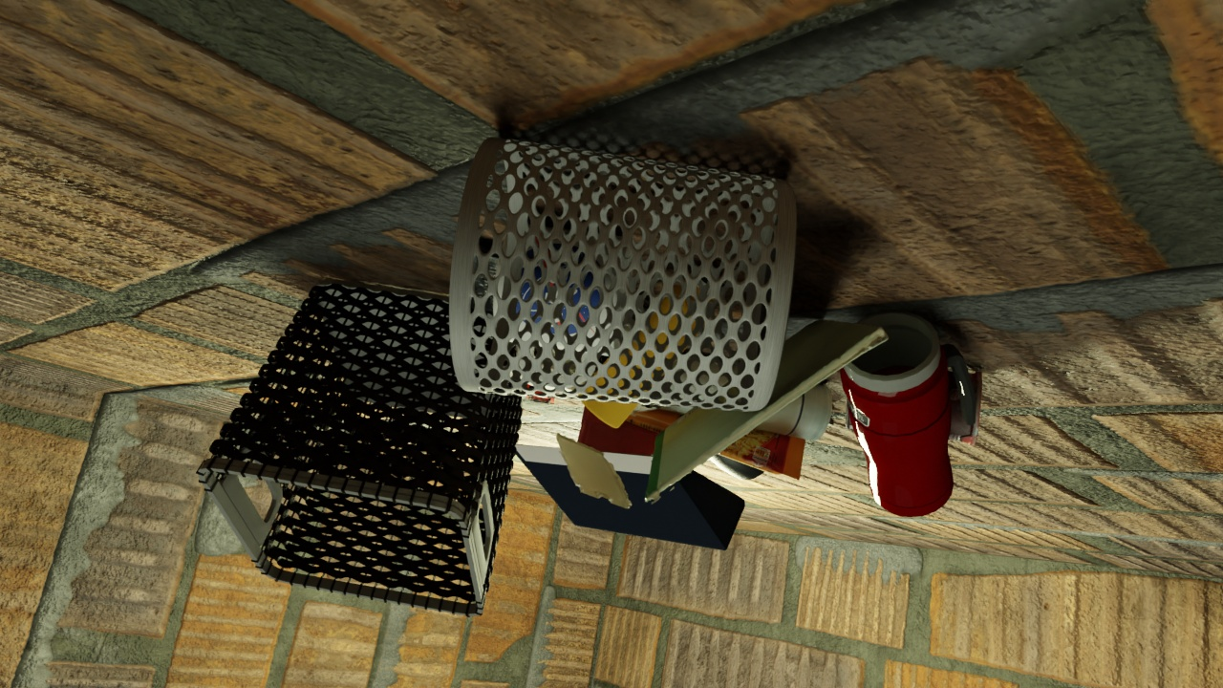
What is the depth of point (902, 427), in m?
0.726
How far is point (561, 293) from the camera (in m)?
0.627
